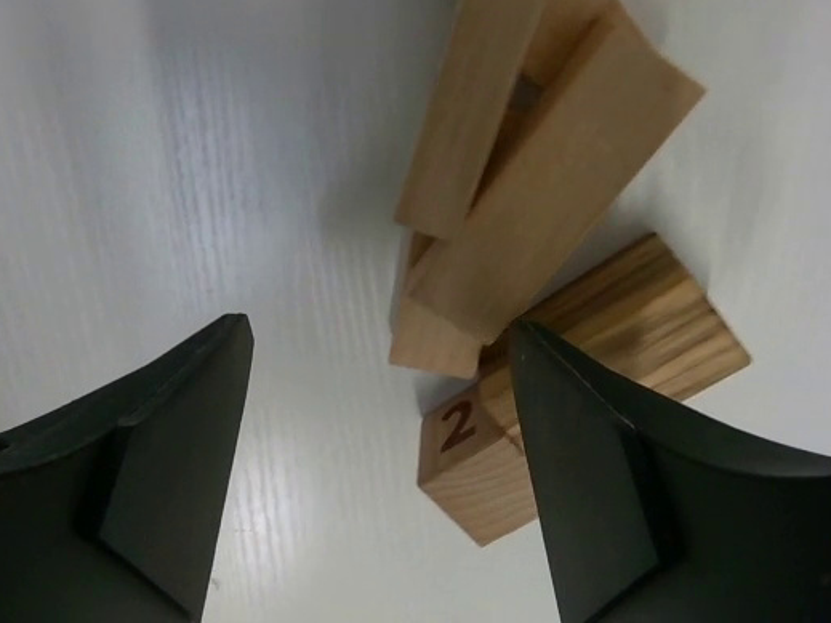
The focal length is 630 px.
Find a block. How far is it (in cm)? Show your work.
Pixel: (618, 98)
Opposite edges: (439, 314), (655, 51)
Size in the image = sqrt((655 - 439)^2 + (314 - 51)^2) = 340 px
Actual size: about 7.4 cm
Depth = focal length * actual size / size in the image = 630 * 7.4 / 340 = 13.7 cm
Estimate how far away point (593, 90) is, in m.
0.130
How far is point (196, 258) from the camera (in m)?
0.183
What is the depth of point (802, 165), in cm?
15.6
